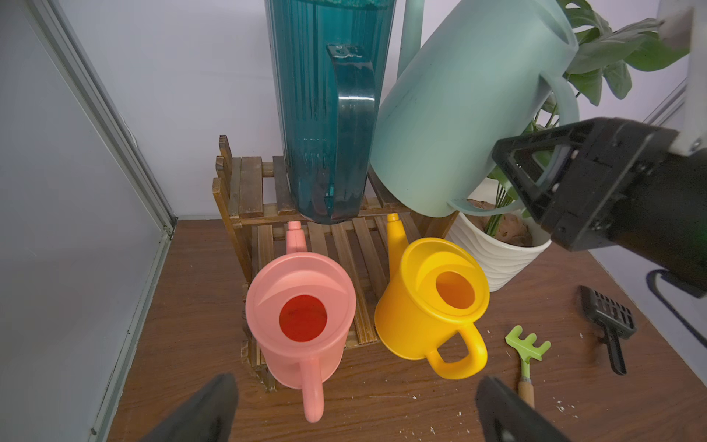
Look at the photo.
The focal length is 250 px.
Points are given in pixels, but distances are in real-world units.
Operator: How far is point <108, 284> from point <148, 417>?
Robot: Roughly 21.5 cm.
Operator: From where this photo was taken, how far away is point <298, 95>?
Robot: It's about 18.3 cm away.
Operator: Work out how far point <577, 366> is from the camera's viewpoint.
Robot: It's 50.9 cm away.
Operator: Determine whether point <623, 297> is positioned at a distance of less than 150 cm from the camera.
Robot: yep
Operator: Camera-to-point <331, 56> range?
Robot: The camera is 15.5 cm from point <331, 56>.
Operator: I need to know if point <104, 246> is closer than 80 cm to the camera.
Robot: yep
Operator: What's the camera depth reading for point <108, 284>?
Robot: Depth: 42.1 cm.
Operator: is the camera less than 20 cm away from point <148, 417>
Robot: nope
